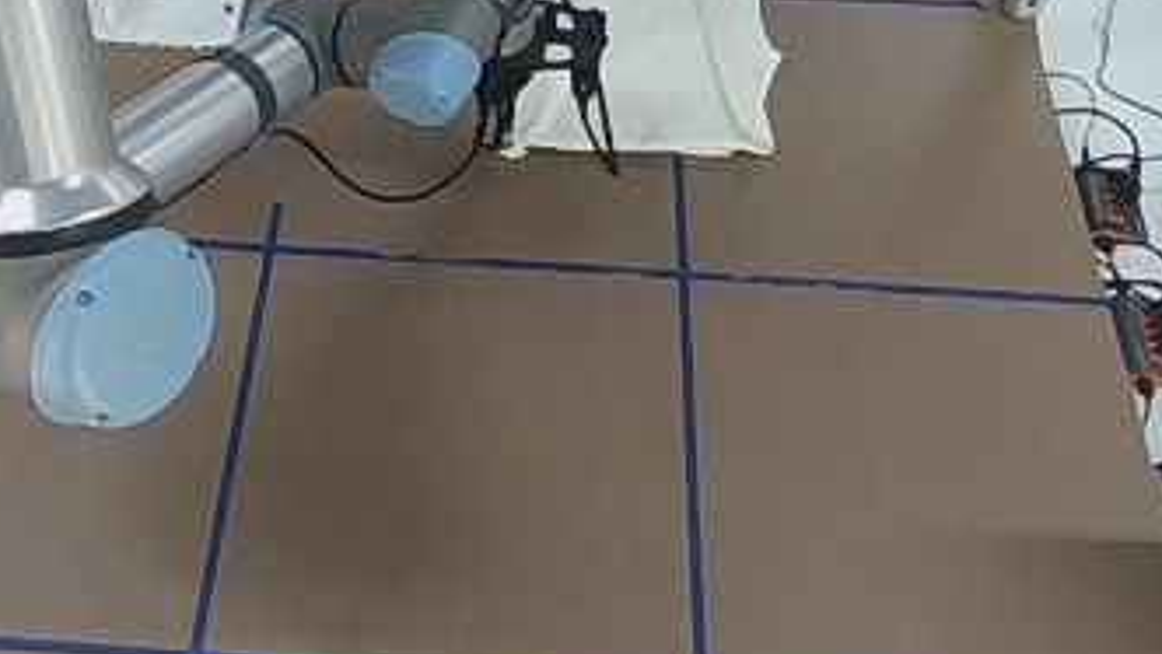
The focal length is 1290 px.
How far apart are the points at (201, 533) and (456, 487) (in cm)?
21.8
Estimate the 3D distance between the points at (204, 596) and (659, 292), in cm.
50.1
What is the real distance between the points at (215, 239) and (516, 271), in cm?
29.4
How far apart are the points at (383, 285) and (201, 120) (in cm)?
32.3
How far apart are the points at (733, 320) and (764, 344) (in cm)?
3.8
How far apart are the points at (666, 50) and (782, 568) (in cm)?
59.2
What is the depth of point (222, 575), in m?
1.059
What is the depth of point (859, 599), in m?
1.047
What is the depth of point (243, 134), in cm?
98.6
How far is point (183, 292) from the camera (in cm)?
73.5
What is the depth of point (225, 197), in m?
1.286
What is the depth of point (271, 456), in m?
1.121
